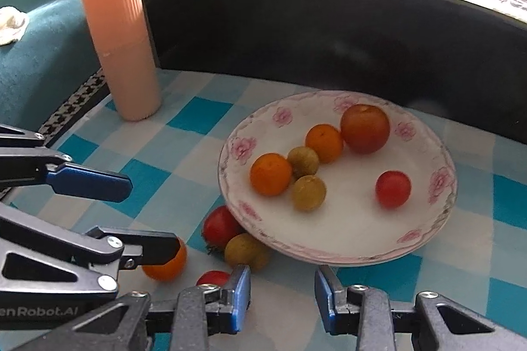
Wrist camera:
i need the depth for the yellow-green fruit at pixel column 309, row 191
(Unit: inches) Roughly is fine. Approx. 9 in
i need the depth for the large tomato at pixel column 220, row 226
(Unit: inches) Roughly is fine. Approx. 9 in
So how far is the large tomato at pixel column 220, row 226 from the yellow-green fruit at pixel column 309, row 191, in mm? Approx. 67 mm
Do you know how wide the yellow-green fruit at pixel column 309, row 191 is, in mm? Approx. 25 mm
